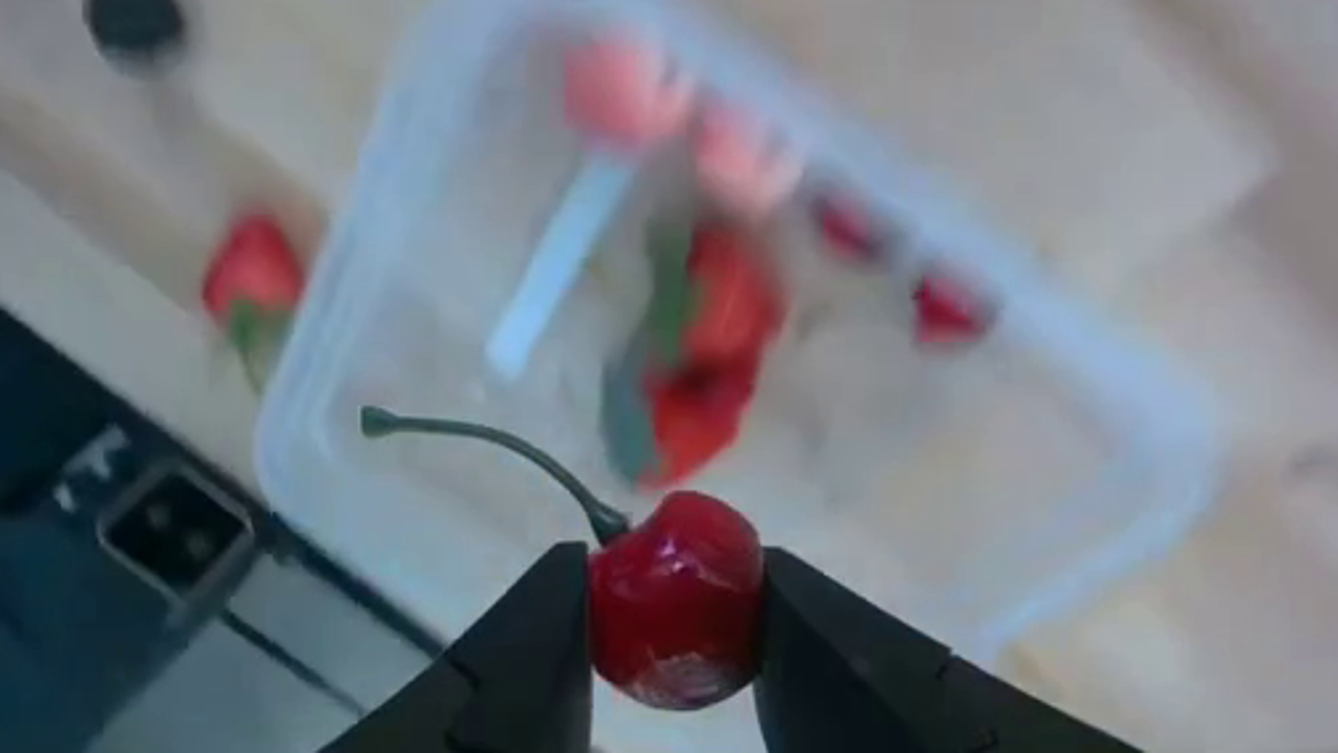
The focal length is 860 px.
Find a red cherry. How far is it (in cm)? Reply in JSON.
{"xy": [676, 597], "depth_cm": 9.9}
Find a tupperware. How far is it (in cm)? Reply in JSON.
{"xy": [1090, 534], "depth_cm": 26.3}
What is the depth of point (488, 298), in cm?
28.0
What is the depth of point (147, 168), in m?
0.283
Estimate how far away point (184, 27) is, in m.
0.247
